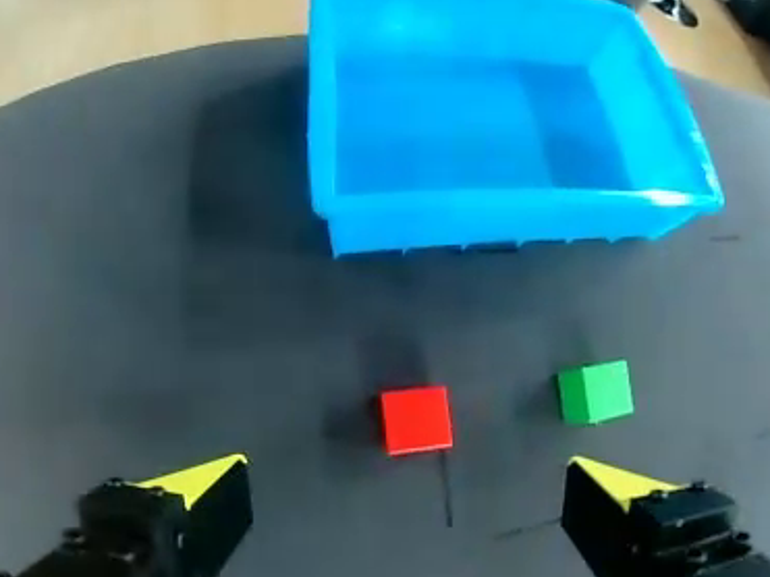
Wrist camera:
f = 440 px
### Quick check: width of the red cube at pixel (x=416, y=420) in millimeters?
Maybe 34 mm.

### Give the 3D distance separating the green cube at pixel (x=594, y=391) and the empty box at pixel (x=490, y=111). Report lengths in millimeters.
Around 192 mm.

